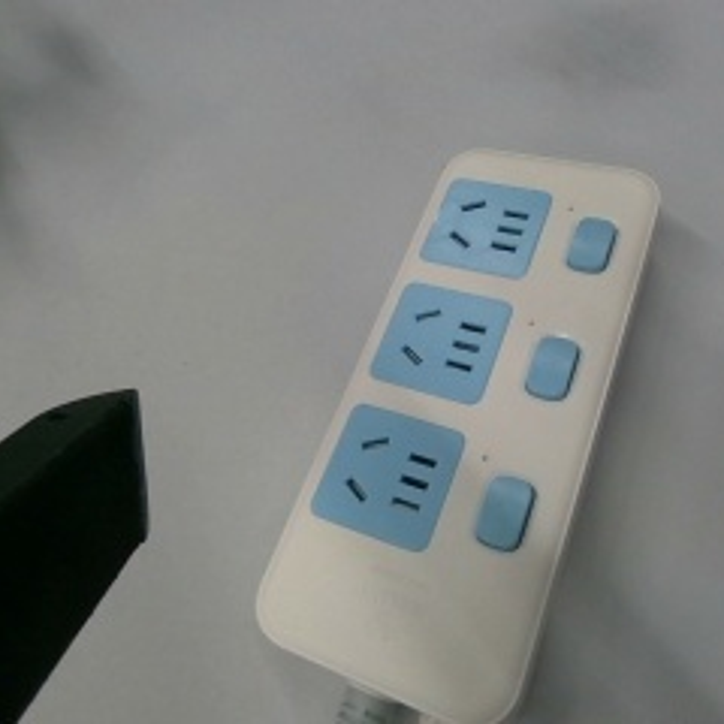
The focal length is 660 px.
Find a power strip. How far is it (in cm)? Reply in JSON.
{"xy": [463, 420], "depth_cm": 17.9}
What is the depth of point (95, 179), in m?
0.307
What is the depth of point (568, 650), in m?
0.174
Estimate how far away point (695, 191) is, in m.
0.228
